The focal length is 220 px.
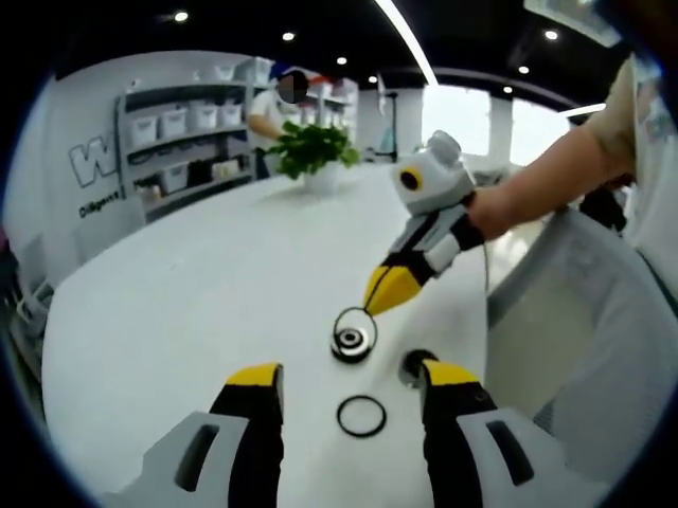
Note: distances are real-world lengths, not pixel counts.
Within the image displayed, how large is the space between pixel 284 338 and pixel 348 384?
9.9 cm

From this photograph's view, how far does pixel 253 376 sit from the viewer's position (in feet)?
0.29

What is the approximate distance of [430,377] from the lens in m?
0.09

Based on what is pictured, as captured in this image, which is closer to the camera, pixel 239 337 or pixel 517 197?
pixel 517 197

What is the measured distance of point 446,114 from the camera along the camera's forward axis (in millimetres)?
4107

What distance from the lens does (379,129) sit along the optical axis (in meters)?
4.61

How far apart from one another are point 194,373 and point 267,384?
0.665 ft

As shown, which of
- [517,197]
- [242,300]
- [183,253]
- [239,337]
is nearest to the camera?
[517,197]

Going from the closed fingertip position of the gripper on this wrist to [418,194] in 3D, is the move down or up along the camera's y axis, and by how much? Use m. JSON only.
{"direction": "up", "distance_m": 0.126}

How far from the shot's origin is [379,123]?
14.897 ft

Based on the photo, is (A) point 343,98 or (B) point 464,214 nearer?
(B) point 464,214

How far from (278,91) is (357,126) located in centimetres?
407.9

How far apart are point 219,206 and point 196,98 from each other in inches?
89.24

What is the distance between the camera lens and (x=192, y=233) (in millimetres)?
571

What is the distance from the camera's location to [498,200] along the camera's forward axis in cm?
21.1

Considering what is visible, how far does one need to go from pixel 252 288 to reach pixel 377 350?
0.22 meters

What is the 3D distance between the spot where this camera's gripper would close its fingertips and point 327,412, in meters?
0.11

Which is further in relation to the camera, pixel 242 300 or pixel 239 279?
pixel 239 279

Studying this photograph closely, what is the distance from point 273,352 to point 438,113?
227.11 inches

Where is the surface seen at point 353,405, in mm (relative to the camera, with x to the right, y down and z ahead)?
(6, 139, 182)

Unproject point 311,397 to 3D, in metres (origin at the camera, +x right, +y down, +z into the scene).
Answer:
(-0.034, 0.135, 0.190)

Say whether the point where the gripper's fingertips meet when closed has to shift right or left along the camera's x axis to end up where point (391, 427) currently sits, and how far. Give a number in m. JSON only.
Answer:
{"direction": "right", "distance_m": 0.037}

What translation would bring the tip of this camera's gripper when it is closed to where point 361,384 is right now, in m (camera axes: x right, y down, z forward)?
(0.012, 0.068, 0.087)

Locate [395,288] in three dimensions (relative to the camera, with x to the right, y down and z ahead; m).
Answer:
(0.040, 0.023, 0.180)

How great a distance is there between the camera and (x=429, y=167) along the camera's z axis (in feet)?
0.63

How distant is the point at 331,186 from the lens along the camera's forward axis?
0.88m

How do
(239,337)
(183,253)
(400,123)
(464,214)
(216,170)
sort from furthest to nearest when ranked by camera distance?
(400,123) > (216,170) > (183,253) > (239,337) > (464,214)
